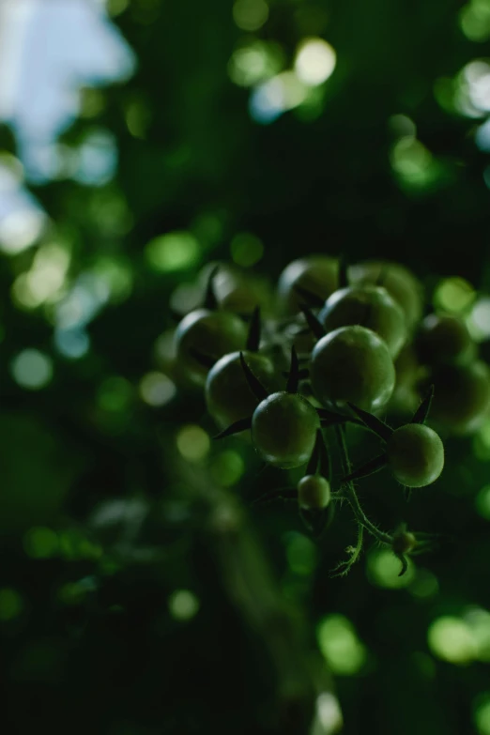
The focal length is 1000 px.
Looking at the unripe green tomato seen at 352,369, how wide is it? 2.2 cm.
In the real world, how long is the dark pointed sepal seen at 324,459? 1.2 cm.
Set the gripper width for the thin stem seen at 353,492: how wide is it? 0.2 cm.
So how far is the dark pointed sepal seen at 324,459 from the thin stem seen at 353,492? 1.3 cm.
